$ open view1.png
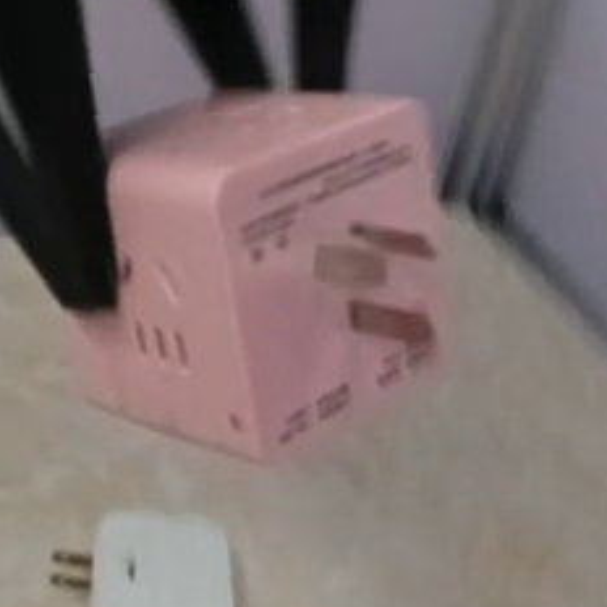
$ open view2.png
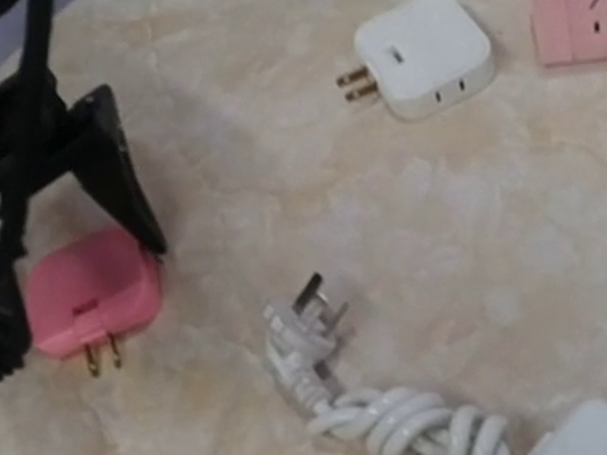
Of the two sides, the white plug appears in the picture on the right.
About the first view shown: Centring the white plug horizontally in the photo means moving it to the right.
